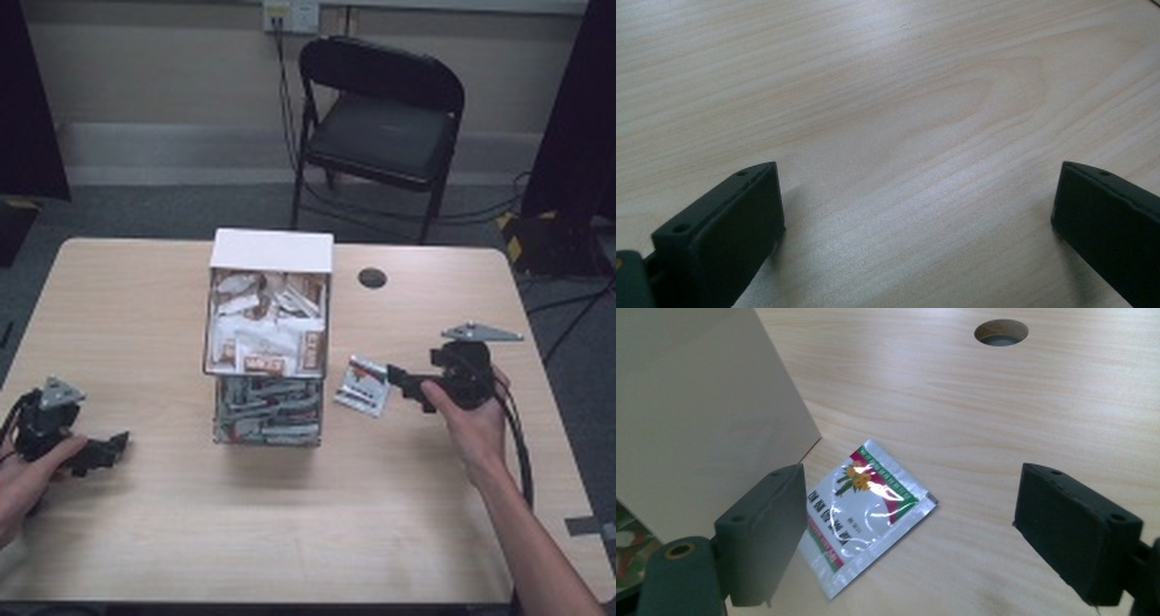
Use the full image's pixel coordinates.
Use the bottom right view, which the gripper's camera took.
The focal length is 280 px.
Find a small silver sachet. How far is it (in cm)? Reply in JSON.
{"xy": [864, 512], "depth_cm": 17.3}
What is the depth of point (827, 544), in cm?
16.7
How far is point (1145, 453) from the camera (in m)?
0.166
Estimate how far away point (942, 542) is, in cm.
15.8
